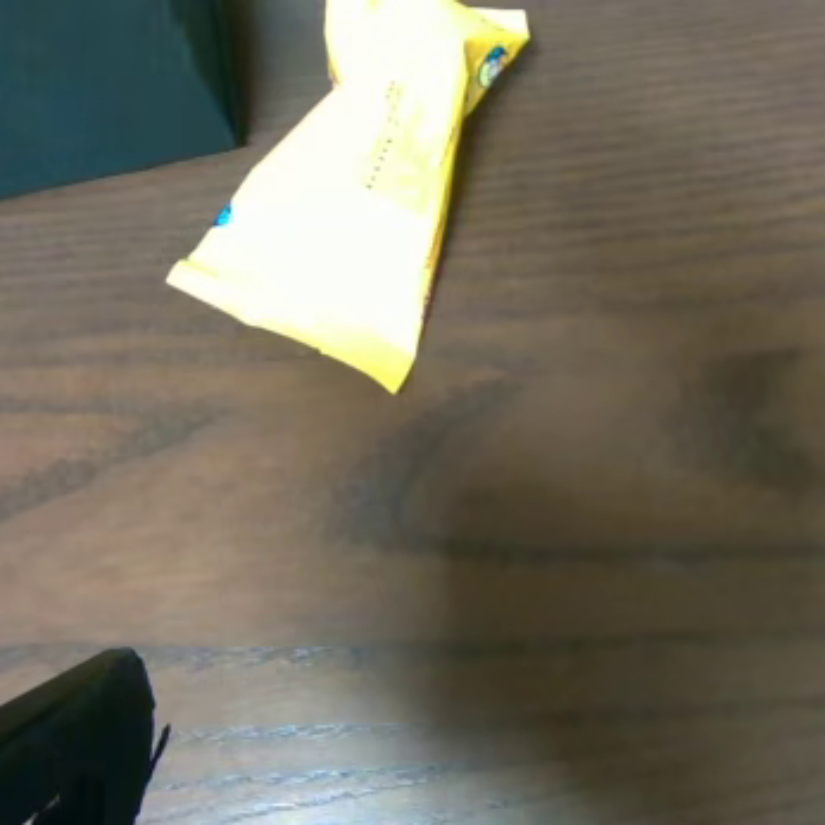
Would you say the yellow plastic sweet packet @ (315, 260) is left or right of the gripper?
left
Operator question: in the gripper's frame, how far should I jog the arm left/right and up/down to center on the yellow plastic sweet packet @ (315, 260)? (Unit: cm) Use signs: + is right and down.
(-5.4, -2.6)
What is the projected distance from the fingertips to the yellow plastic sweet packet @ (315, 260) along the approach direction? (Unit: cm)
13.1
